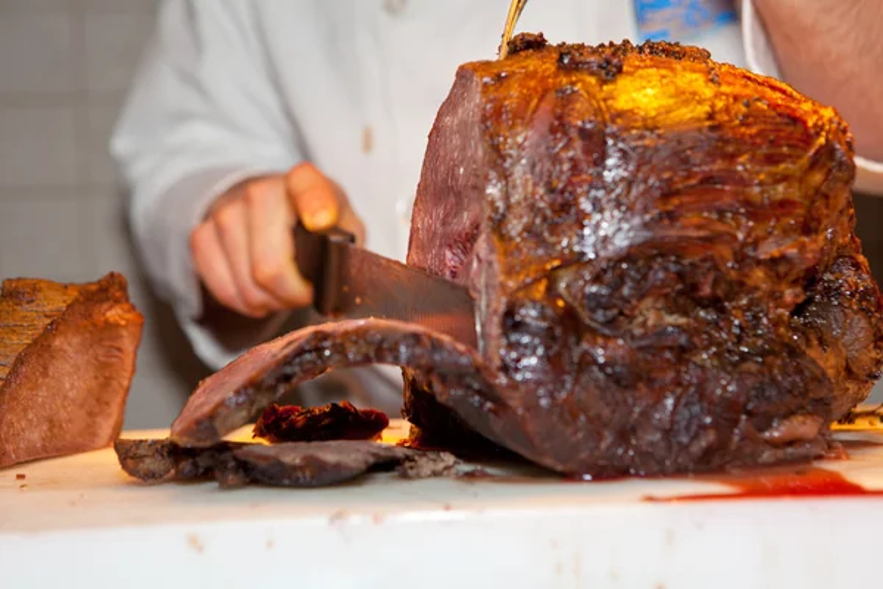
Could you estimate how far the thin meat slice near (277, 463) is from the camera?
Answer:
73.4 centimetres
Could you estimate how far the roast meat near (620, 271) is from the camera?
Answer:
74.2 centimetres
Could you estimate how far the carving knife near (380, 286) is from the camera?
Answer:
93.5 centimetres
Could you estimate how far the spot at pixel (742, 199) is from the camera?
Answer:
75.3 centimetres
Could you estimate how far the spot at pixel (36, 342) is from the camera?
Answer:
86.9 centimetres
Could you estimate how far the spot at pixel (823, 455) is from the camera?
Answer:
78.1 centimetres
